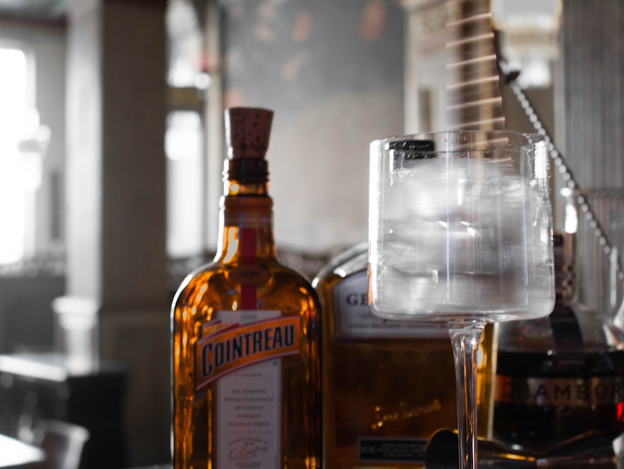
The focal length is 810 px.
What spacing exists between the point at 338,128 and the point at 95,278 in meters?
2.50

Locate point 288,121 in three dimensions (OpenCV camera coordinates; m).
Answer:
(-0.19, -0.95, 6.85)

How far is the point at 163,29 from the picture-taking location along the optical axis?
4.49 m

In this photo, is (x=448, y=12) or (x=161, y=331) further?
(x=161, y=331)

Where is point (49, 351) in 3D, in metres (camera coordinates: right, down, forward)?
(-2.08, 0.92, 6.46)

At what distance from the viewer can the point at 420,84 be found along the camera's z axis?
16.9ft

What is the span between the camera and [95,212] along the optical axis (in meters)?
4.37

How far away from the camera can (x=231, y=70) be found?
786 cm

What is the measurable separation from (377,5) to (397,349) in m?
5.32

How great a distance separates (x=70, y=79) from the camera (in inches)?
183

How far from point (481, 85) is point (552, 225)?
139 mm

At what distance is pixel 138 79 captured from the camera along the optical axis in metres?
4.43

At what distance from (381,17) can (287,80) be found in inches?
58.7

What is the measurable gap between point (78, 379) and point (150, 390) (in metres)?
1.26

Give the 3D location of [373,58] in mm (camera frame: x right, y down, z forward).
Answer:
(437, -1240, 5738)

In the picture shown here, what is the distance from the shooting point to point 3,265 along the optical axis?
25.4ft

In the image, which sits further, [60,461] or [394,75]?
[394,75]

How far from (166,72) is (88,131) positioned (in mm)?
549

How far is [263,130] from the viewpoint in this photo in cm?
62

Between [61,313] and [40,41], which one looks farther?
[40,41]

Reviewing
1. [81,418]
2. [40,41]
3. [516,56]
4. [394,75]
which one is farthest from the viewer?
[40,41]

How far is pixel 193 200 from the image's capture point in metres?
8.62

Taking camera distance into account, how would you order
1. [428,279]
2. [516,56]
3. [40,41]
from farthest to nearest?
[40,41] → [516,56] → [428,279]
